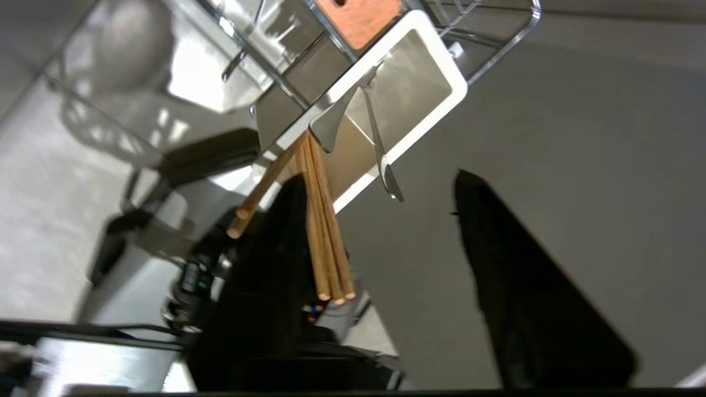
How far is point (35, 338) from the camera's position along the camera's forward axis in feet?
0.96

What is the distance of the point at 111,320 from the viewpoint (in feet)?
2.04

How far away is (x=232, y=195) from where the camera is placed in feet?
1.99

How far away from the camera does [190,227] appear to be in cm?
60.5

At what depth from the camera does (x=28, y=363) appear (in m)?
0.29

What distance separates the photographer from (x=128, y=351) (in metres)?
0.33

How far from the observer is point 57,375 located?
0.30 meters

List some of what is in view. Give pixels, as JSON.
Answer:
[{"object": "silver fork", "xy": [380, 149]}, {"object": "chopsticks", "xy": [322, 232]}]
